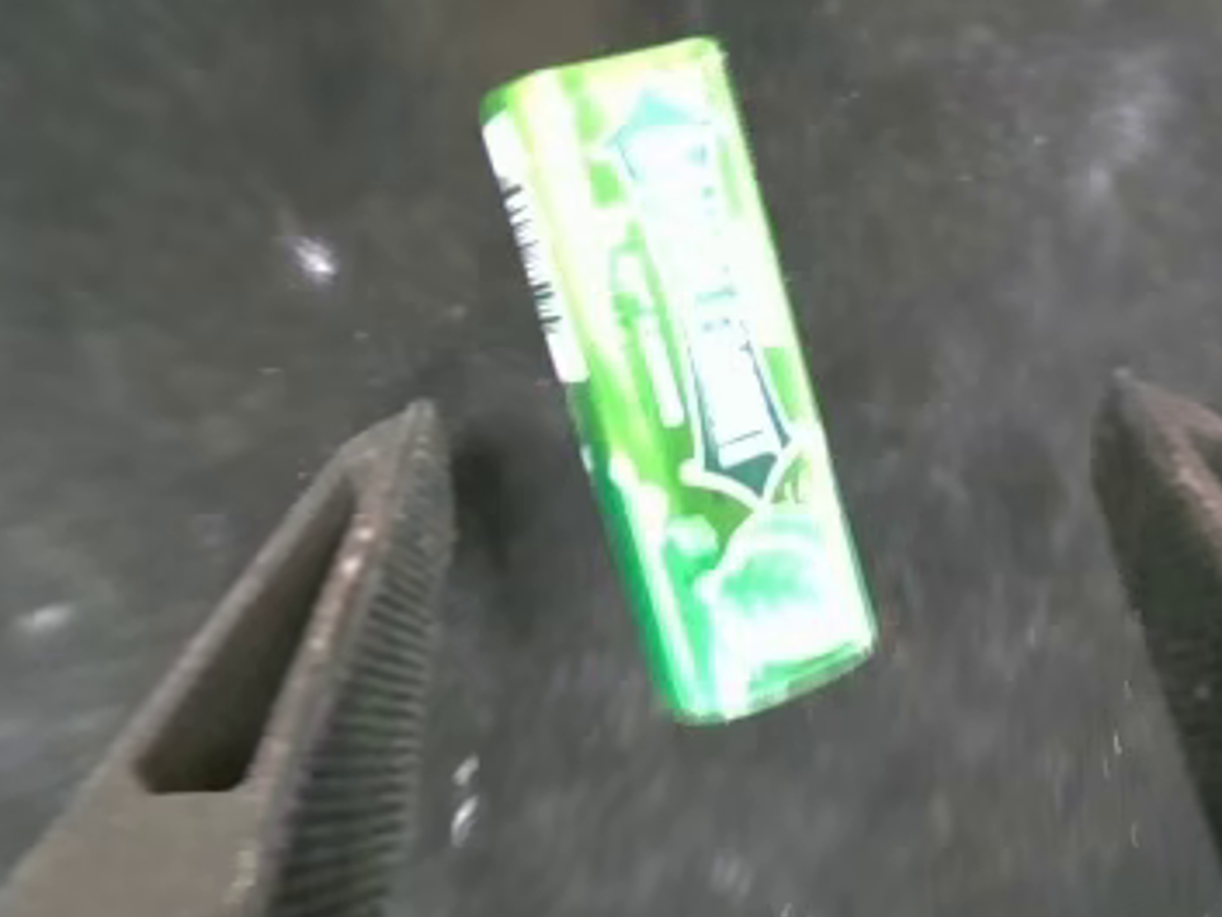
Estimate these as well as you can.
Operator: What's the biggest dimension of the green pack at (671, 369)?
Robot: 8.3 centimeters
Operator: Hey, how wide's the green pack at (671, 369)?
Robot: 2.9 centimeters
